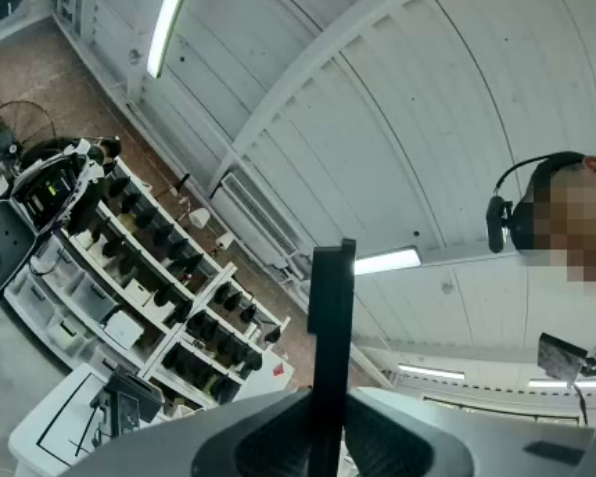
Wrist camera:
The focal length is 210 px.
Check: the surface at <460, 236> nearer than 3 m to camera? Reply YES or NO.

YES.

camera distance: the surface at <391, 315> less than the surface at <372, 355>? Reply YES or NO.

YES.

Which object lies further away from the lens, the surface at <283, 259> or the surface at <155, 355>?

surface at <283, 259>

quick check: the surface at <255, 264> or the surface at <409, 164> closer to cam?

surface at <409, 164>

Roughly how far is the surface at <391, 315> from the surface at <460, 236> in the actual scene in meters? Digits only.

1.85

